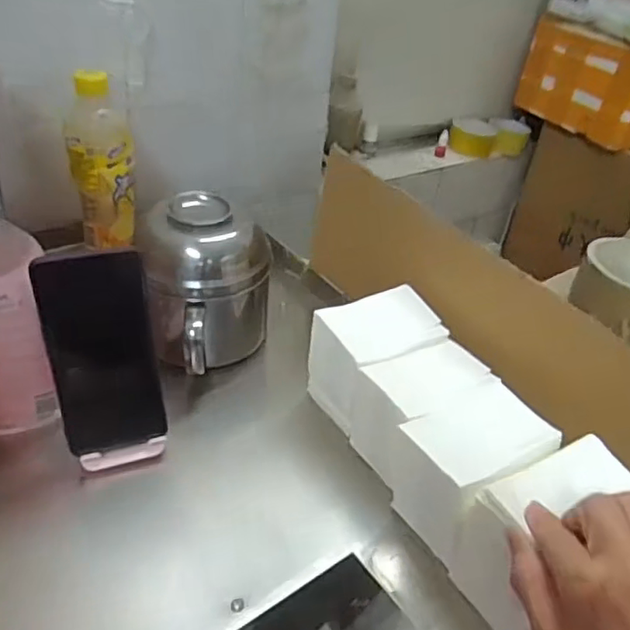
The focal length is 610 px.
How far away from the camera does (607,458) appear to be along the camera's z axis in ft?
1.32

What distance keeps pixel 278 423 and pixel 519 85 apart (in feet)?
3.17

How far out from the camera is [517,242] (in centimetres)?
132.7

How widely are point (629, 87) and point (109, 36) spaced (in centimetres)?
84.0

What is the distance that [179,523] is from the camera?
1.583 ft

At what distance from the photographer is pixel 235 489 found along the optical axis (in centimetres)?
50.0

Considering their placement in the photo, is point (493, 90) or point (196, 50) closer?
point (196, 50)

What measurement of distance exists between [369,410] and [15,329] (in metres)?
0.27

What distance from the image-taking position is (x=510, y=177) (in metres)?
1.28

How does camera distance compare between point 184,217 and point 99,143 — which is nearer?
point 184,217

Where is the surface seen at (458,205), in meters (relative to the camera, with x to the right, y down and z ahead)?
(0.288, -0.221, 1.222)

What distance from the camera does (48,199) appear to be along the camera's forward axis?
0.70 meters

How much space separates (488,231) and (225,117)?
736 millimetres

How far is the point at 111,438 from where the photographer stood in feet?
1.58

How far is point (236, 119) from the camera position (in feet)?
2.61

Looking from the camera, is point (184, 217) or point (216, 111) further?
point (216, 111)

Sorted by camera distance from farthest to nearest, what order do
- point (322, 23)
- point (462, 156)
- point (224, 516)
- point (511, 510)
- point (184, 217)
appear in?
point (462, 156) > point (322, 23) > point (184, 217) > point (224, 516) > point (511, 510)

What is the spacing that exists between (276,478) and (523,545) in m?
0.22

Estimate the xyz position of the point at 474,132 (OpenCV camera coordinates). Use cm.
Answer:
(31.1, -35.6, 118.4)

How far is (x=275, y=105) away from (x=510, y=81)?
2.015 feet

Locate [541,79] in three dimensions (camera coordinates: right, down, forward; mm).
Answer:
(433, -448, 1158)

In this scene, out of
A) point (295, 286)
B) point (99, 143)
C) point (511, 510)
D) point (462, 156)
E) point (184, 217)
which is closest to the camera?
point (511, 510)

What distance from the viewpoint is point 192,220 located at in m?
0.56
